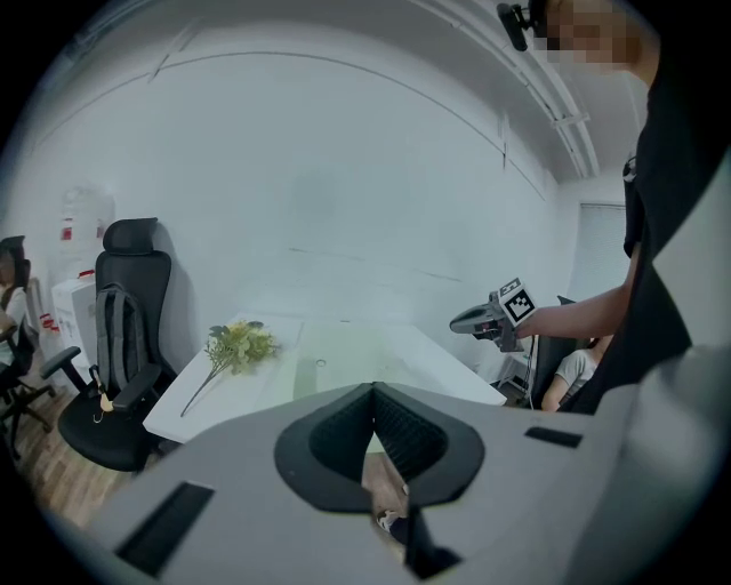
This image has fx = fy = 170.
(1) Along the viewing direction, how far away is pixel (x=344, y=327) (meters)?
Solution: 0.762
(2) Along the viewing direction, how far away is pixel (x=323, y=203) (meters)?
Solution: 0.683
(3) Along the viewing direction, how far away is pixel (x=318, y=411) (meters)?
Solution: 0.070
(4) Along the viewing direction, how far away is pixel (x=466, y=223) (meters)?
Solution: 0.920
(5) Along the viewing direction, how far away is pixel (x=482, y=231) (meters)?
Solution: 0.974
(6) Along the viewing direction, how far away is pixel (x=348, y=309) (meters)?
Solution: 0.838
